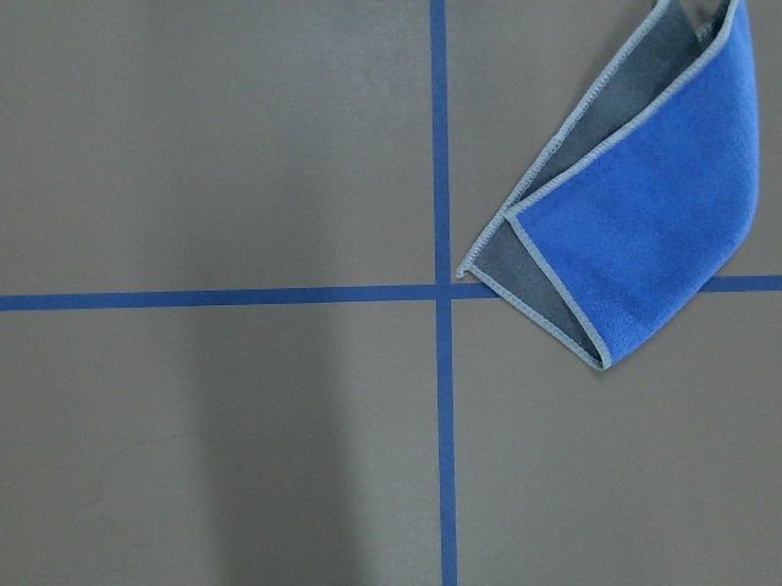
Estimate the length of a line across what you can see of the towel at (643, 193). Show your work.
True size ≈ 20.7 cm
Endpoints: (543, 326), (752, 51)
Size in the image = sqrt((752 - 543)^2 + (326 - 51)^2) = 345 px
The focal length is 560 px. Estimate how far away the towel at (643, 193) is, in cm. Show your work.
Depth = focal length * true size / size in the image = 560 * 20.7 / 345 = 33.6 cm
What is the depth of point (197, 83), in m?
0.373
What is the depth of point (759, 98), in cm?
36.7
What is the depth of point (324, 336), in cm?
37.1
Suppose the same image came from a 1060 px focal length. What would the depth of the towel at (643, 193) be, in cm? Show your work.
Depth = focal length * true size / size in the image = 1060 * 20.7 / 345 = 63.6 cm
